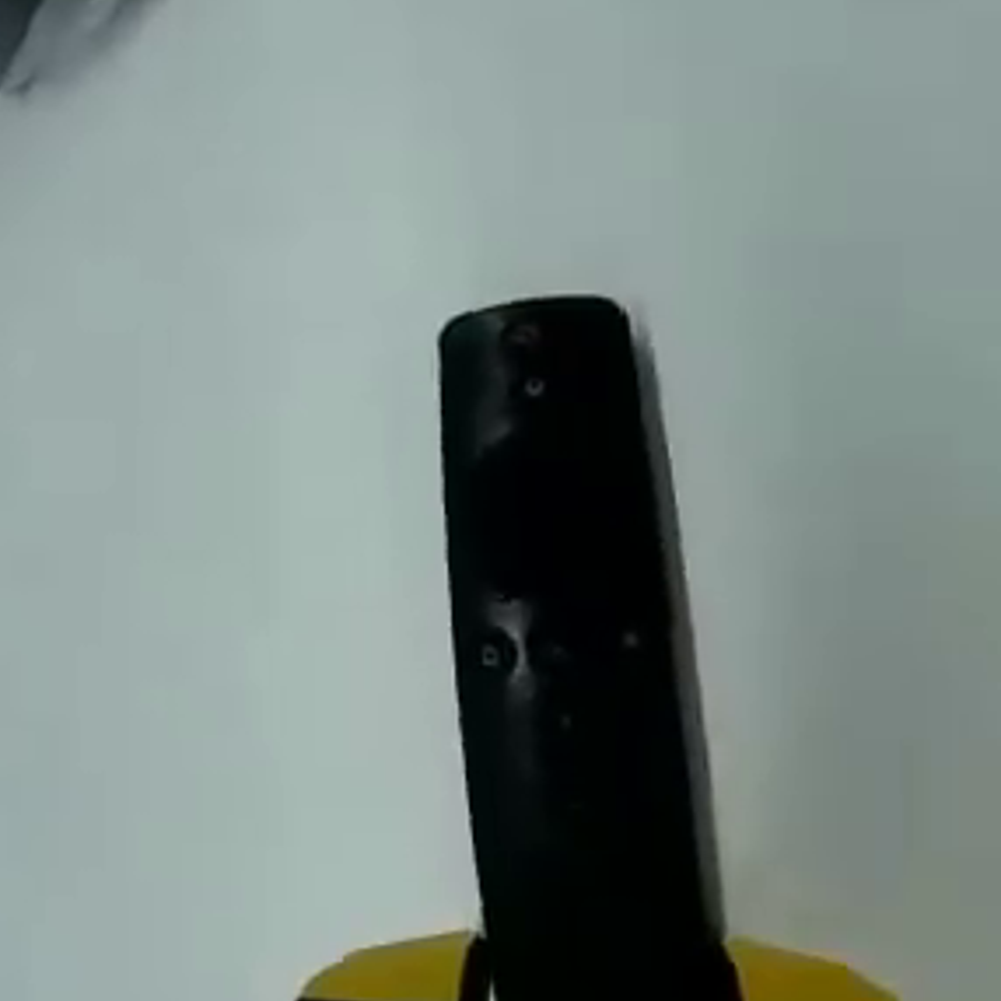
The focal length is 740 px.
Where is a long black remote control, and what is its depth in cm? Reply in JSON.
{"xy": [610, 971], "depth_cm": 10.3}
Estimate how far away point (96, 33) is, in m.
0.21
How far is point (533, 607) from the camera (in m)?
0.12
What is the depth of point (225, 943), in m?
0.13
